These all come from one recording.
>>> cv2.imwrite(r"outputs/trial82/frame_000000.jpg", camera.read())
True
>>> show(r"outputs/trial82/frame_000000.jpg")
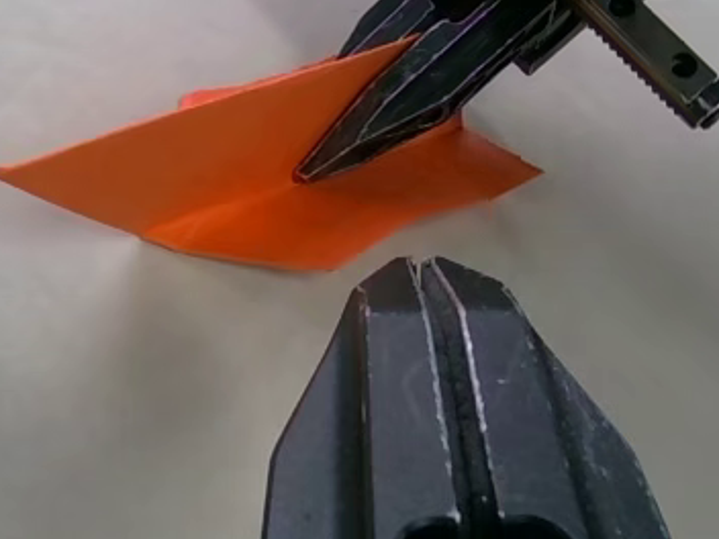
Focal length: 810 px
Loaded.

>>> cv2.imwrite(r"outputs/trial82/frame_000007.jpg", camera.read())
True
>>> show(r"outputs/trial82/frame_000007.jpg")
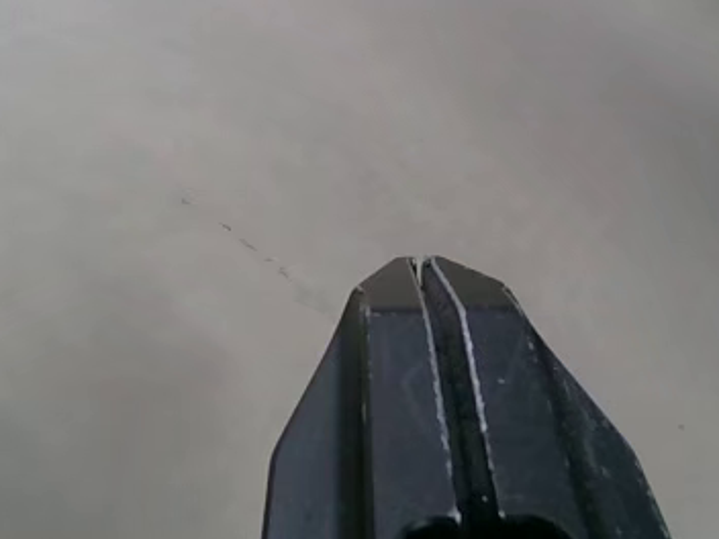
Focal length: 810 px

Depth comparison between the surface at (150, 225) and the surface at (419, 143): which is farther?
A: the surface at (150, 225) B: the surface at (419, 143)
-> B
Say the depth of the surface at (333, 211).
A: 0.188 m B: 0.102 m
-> A
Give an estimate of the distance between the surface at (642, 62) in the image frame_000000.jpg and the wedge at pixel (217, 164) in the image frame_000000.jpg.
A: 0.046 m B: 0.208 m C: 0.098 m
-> C
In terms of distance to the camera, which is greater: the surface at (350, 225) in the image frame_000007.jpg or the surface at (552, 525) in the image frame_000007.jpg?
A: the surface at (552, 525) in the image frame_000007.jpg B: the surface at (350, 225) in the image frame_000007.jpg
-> B
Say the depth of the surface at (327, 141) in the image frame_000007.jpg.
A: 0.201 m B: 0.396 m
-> A
